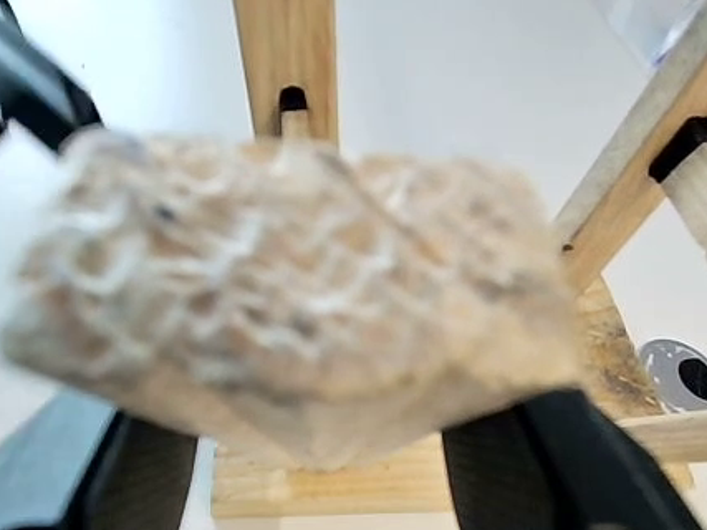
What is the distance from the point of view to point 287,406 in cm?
6.0

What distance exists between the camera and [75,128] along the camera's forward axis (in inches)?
4.26

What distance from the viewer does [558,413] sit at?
0.217ft

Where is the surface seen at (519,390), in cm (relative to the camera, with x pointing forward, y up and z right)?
(6.7, -1.6, 2.1)

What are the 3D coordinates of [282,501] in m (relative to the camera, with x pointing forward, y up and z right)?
(0.227, -0.111, -0.033)

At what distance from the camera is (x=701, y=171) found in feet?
0.546

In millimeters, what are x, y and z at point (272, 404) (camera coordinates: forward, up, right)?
(59, -17, -10)

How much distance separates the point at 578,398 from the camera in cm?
6.8

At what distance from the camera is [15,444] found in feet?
0.186

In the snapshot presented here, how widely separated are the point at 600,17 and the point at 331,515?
610mm

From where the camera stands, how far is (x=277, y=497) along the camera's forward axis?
0.227 m

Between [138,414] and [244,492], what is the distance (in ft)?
0.613

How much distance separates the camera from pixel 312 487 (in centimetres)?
23.1

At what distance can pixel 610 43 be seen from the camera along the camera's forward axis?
1.882 ft

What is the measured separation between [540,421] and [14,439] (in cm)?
6.6

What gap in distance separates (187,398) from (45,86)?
92mm
